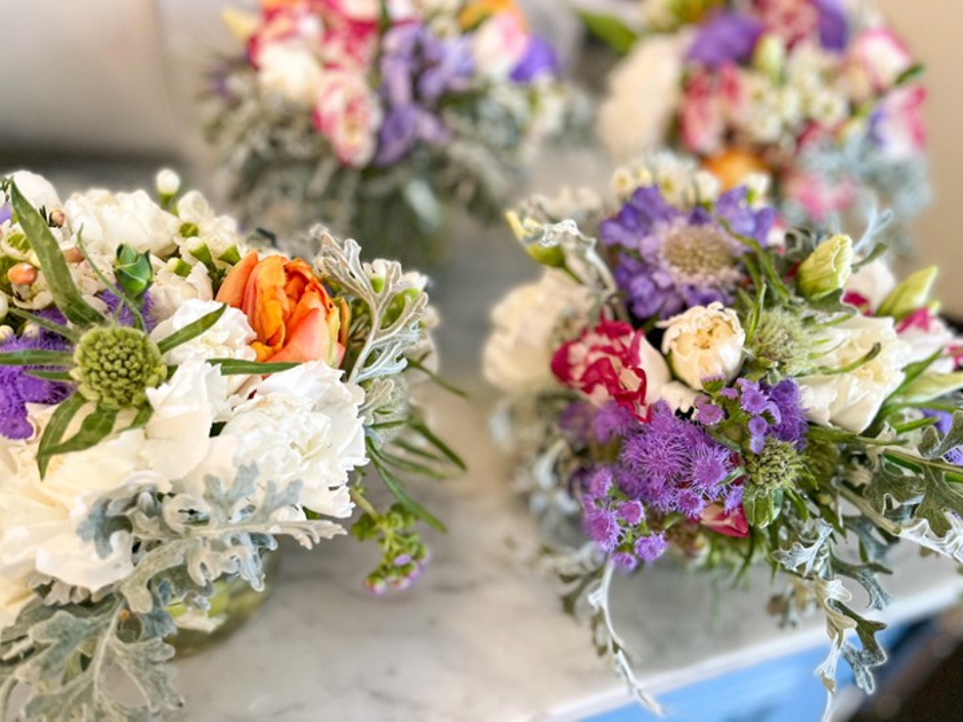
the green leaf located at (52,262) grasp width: 0.9 cm
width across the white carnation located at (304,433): 5.9 cm
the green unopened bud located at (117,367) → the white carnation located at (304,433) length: 7.1 cm
